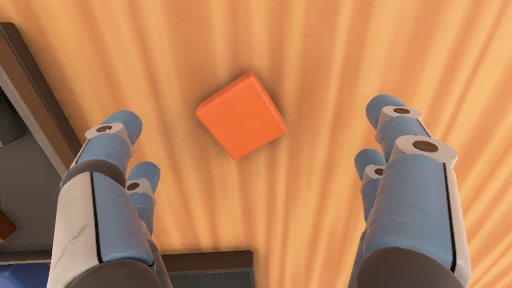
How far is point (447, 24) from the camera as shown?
0.144 metres

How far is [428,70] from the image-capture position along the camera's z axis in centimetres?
15.9

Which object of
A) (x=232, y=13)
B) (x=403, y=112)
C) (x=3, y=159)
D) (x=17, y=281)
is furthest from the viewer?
(x=17, y=281)

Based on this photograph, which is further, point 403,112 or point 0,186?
point 0,186

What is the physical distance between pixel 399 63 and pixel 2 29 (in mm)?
263

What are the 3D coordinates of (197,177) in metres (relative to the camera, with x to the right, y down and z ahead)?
(-0.057, 0.033, 0.207)

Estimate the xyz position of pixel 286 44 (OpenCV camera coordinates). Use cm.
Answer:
(2.1, -6.9, 14.8)

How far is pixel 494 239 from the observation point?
0.866ft

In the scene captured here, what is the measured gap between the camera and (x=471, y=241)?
26.5cm

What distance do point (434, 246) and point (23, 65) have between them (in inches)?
8.94

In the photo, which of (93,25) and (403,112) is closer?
(403,112)

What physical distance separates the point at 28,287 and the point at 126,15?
1.075 ft

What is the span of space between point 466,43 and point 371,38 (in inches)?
2.70

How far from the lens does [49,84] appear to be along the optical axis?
0.523ft

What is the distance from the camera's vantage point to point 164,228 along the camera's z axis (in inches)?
9.58

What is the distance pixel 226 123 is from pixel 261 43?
0.061 m

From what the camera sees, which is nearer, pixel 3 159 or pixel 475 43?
pixel 475 43

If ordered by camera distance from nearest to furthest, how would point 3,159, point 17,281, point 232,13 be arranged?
point 232,13 < point 3,159 < point 17,281

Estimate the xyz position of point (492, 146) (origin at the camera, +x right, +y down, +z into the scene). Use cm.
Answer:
(21.6, 0.2, 19.4)

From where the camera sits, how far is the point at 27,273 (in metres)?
0.248

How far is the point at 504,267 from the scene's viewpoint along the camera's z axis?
0.973 feet

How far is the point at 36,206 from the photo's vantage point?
0.206 meters

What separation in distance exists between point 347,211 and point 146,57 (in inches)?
9.41
